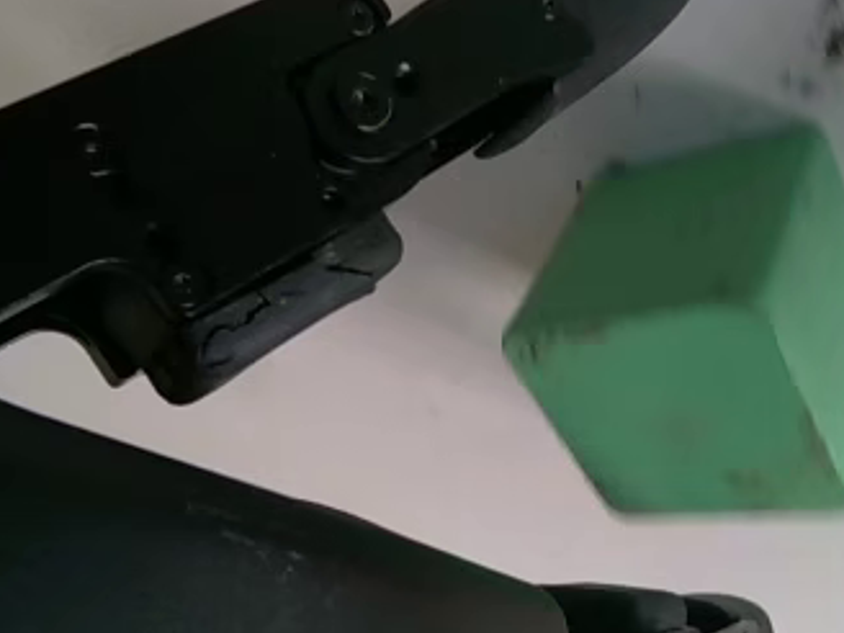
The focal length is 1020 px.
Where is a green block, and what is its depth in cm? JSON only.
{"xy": [698, 338], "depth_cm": 15.4}
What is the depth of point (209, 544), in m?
0.064
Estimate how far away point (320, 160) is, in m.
0.092
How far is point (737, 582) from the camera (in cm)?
27.3
